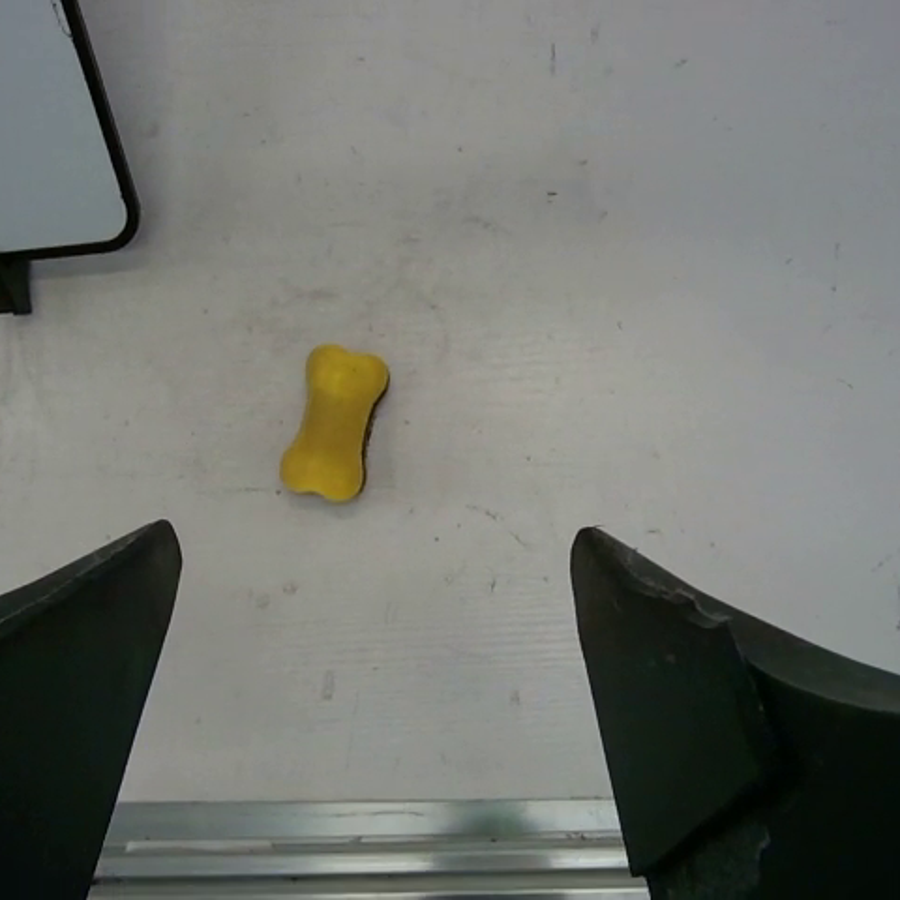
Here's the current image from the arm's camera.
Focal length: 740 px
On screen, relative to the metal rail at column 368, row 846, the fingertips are higher.
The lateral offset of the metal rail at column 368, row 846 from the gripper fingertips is 1.1 centimeters to the left.
